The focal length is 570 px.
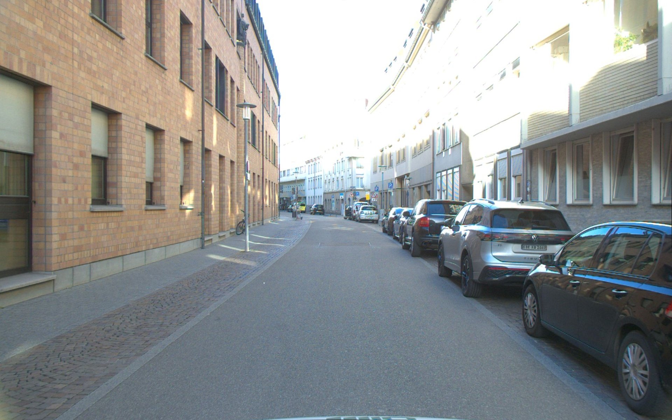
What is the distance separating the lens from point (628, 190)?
39.3ft

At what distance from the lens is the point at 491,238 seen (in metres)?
9.11

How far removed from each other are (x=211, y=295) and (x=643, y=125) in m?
8.73

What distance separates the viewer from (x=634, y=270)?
16.0ft

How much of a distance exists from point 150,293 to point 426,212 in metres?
8.63

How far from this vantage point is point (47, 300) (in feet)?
30.6

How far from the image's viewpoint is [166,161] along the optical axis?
16046 mm

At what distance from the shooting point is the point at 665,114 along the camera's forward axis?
10354 mm

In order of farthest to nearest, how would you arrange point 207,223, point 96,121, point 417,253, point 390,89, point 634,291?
1. point 390,89
2. point 207,223
3. point 417,253
4. point 96,121
5. point 634,291

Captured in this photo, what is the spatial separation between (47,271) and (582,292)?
8.78m

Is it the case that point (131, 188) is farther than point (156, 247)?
No

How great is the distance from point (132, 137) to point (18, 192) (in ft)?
12.7

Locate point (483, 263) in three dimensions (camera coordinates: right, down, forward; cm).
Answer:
(230, 87, 916)

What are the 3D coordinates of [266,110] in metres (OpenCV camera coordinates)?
(-6.09, -7.38, 45.70)

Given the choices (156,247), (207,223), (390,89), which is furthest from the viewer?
(390,89)

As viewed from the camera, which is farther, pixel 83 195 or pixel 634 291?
pixel 83 195

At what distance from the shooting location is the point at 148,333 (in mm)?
6944

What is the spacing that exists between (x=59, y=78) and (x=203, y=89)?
9.72 meters

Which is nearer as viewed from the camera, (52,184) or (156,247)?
(52,184)

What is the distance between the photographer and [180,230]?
17340 mm

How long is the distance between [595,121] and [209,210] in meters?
14.8

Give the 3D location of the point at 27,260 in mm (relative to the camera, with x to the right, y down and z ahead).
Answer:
(-5552, 915, 10003)

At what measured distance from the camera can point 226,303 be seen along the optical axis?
29.1ft
